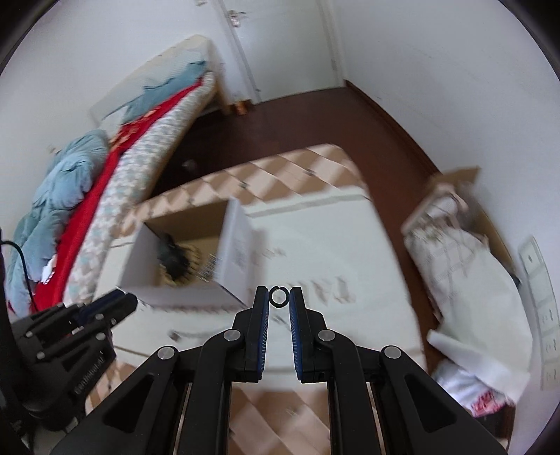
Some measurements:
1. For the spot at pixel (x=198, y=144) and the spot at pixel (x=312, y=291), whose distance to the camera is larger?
The spot at pixel (x=198, y=144)
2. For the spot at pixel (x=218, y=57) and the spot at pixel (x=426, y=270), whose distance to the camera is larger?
The spot at pixel (x=218, y=57)
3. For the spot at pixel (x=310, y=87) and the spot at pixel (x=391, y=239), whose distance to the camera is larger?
The spot at pixel (x=310, y=87)
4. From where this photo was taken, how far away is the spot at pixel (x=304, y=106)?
1.53 metres
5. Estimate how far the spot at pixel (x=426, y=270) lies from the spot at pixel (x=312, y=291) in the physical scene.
0.40 metres
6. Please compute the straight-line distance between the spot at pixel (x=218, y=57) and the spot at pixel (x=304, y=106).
0.92 metres
